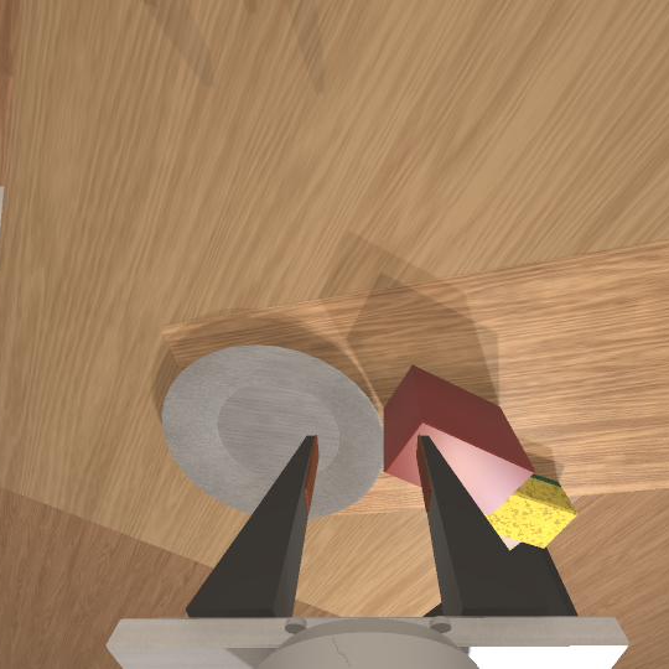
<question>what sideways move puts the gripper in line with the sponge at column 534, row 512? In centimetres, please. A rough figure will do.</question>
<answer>right 16 cm</answer>
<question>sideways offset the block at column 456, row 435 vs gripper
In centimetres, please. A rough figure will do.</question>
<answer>right 6 cm</answer>
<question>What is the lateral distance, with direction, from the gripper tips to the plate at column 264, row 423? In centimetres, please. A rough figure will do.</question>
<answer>left 10 cm</answer>
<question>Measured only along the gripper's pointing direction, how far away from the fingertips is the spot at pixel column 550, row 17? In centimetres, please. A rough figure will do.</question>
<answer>~14 cm</answer>
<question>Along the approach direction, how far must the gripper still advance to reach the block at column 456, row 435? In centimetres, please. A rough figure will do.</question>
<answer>~5 cm</answer>
